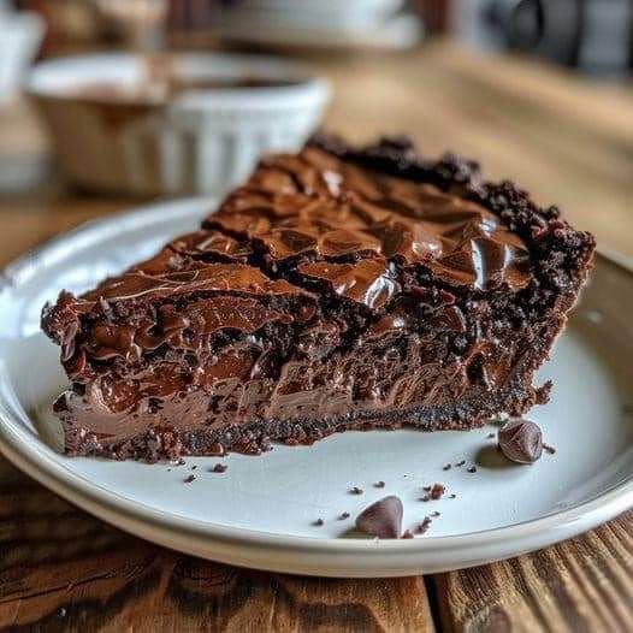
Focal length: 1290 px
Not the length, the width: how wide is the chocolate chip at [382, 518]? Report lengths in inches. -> Probably around 0.4 in.
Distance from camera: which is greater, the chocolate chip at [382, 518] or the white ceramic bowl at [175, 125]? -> Probably the white ceramic bowl.
